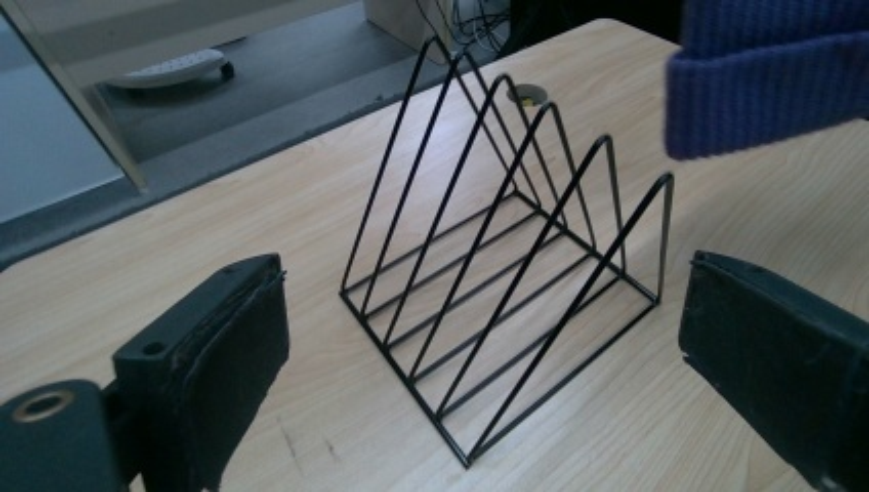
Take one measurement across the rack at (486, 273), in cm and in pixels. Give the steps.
True size ≈ 24.2 cm
Opposite edges: (369, 199), (610, 346)
Size in pixels = √((610 - 369)² + (346 - 199)²) = 282 px
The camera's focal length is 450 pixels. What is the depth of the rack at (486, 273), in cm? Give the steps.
Depth = focal length × true size / size in pixels = 450 × 24.2 / 282 = 38.6 cm
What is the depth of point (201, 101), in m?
1.567
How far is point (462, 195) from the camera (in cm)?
42.0
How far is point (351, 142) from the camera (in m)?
0.477
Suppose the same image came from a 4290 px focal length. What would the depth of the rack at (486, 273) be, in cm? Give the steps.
Depth = focal length × true size / size in pixels = 4290 × 24.2 / 282 = 368.1 cm
